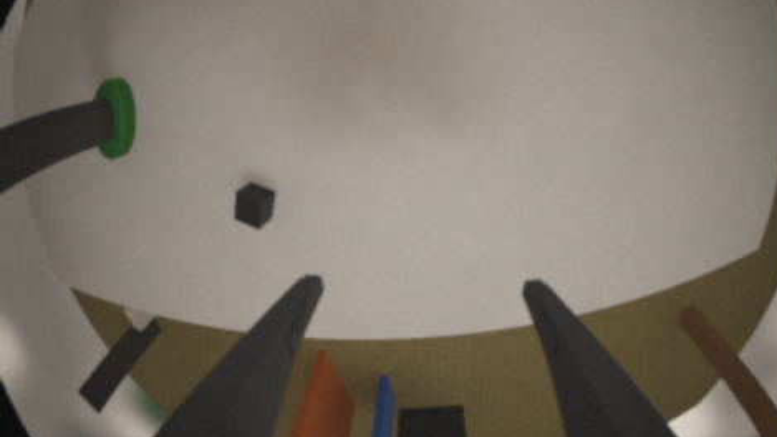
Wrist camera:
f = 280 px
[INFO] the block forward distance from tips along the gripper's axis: 0.085 m
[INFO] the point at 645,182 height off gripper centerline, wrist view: Up: 0.008 m
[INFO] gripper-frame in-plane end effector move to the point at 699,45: Right: 0.266 m / up: 0.152 m
